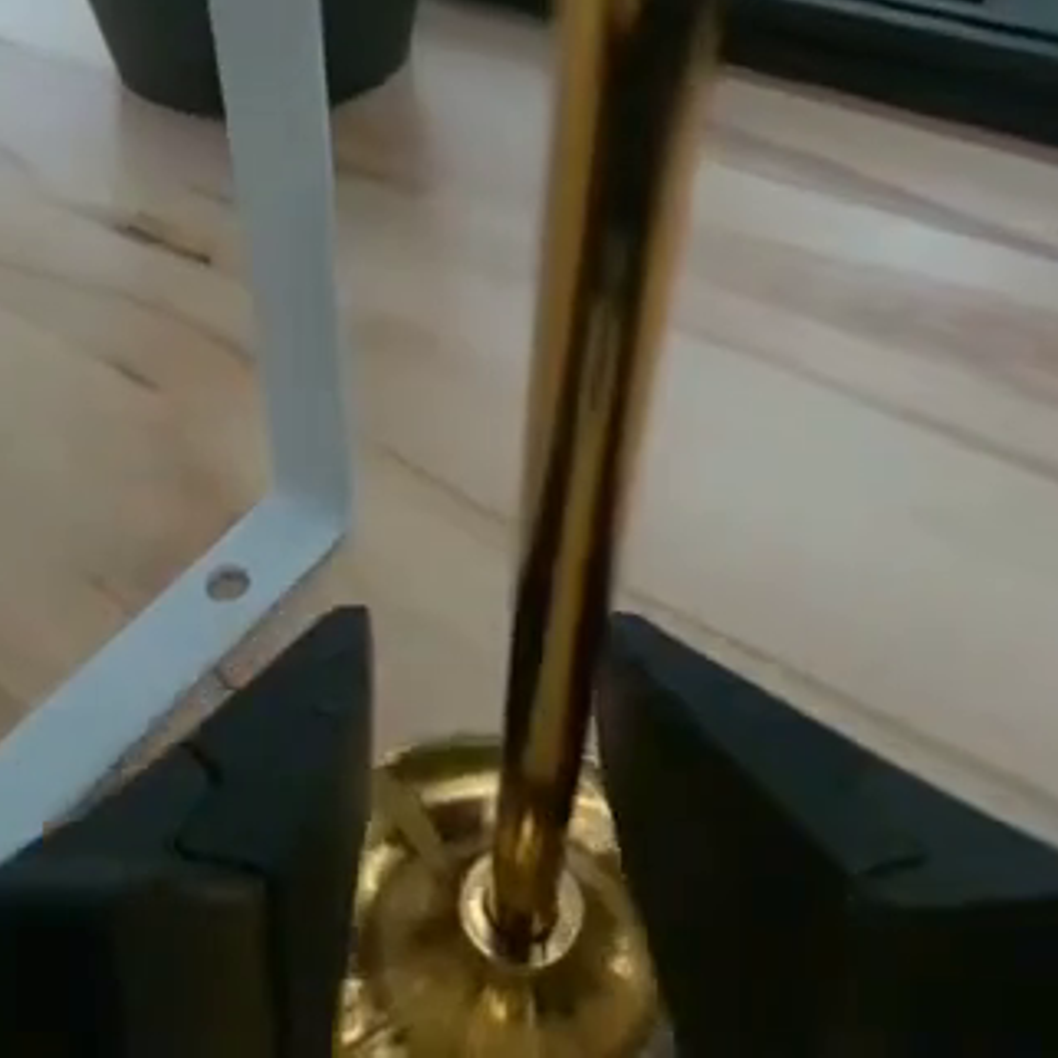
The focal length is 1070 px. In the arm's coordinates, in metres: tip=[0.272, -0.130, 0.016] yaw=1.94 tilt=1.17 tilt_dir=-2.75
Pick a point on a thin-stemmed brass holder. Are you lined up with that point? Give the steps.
Thin-stemmed brass holder: at (497, 964)
Going straight down, the gripper lands at: (489, 799)
Offset right in the picture ≈ 0.000 m
Offset up in the picture ≈ -0.019 m
Picture right, in the arm's axes = (cos(yaw), sin(yaw)) = (cos(1.94), sin(1.94)) = (-0.361, 0.933)
Picture up, in the arm's axes = (-sin(yaw), cos(yaw)) = (-0.933, -0.361)
Move = offset right × picture right + offset up × picture up = 0.000 × (-0.361, 0.933) + (-0.019) × (-0.933, -0.361) = (0.018, 0.007) m
Target = tip + move = (0.272, -0.130) + (0.018, 0.007) = (0.290, -0.123) m
Distance to move = √(0.018² + 0.007²) = 0.019 m
Lined up (within 0.02 m)? 0.019 < 0.02, so yes
